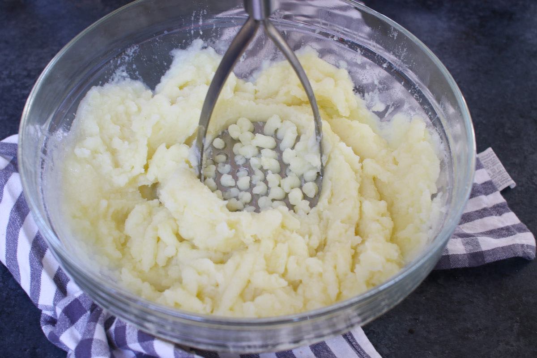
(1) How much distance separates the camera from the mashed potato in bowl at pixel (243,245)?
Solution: The range from the camera to the mashed potato in bowl at pixel (243,245) is 50.7 cm.
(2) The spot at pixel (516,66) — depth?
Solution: The distance between the lens and the spot at pixel (516,66) is 65.4 cm.
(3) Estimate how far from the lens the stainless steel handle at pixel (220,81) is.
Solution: Looking through the camera, the stainless steel handle at pixel (220,81) is about 49.2 cm away.
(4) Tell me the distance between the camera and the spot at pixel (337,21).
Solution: The distance from the camera to the spot at pixel (337,21) is 57.4 cm.
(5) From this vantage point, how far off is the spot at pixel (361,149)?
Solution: The spot at pixel (361,149) has a depth from the camera of 55.3 cm.
